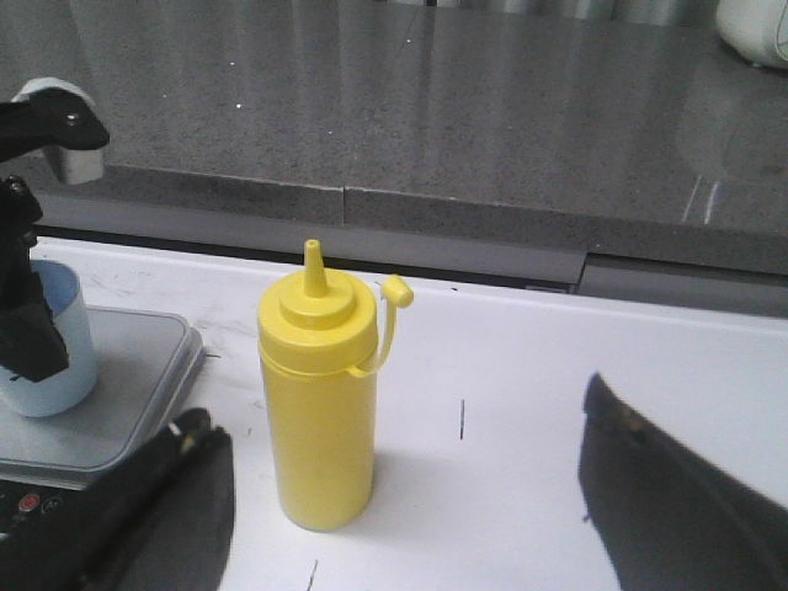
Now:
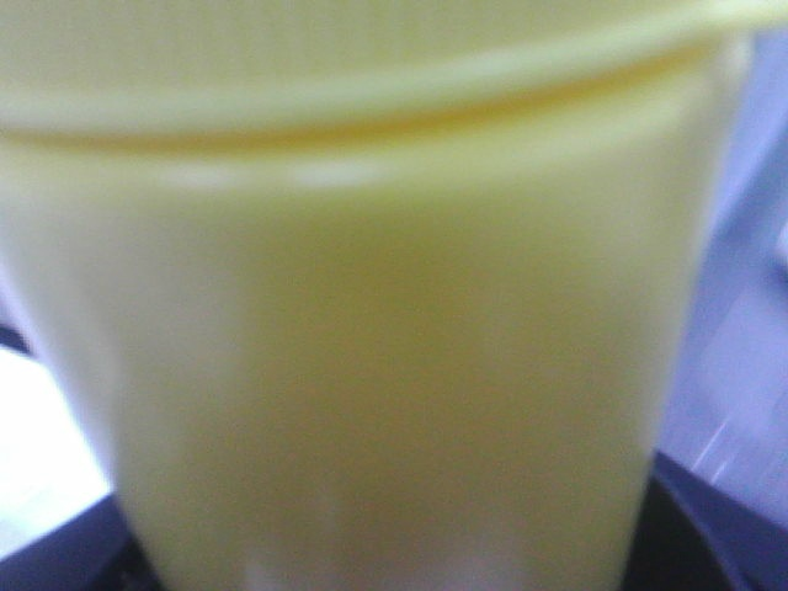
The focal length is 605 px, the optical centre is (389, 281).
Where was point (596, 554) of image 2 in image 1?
on the gripper
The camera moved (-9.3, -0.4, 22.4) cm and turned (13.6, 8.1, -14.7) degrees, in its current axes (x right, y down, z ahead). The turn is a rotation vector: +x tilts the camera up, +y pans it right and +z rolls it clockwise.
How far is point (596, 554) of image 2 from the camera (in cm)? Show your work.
Same point in image 1: it moves with the camera, so can't triangulate
Depth by eye ≈ 6.8 cm
